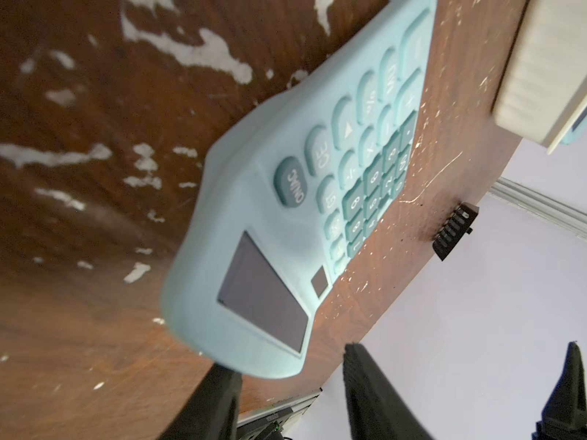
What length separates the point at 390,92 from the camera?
9.6 cm

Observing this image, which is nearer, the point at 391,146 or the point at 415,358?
the point at 391,146

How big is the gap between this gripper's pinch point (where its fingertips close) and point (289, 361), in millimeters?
20

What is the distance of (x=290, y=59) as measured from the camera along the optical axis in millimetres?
83

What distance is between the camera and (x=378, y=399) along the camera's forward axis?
0.07 meters

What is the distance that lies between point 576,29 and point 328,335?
0.36 metres

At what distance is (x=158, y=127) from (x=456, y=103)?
22.1cm

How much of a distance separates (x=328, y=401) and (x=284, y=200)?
2.332 ft

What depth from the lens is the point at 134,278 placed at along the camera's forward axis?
9.0 centimetres

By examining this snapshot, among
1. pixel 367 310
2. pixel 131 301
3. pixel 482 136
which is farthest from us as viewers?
pixel 367 310

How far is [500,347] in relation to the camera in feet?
1.85

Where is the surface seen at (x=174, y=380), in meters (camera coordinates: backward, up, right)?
(-0.146, -0.089, -0.071)

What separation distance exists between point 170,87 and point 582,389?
1.322ft

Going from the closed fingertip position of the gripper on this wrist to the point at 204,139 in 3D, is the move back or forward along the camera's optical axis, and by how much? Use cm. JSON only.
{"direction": "back", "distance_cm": 1.7}

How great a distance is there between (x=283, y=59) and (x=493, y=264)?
0.77 m

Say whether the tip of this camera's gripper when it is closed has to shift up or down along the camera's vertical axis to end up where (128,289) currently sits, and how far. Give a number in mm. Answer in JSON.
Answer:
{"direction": "up", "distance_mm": 25}

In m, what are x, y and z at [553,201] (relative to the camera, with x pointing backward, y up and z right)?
(-0.637, 0.044, 0.659)

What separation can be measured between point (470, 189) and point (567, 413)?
326 mm

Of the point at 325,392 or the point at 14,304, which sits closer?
the point at 14,304

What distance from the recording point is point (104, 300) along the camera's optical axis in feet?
0.28

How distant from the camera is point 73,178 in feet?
0.20

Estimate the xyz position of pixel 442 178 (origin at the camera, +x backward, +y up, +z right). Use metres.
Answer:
(-0.293, 0.046, 0.175)

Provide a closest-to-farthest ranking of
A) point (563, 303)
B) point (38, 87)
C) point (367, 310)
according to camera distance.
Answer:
point (38, 87)
point (367, 310)
point (563, 303)

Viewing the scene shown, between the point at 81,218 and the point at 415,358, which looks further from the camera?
the point at 415,358

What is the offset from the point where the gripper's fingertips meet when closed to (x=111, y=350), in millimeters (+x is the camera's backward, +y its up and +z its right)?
(-6, -1, -74)

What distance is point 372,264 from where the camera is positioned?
0.30m

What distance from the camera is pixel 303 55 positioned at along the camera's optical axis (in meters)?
0.09
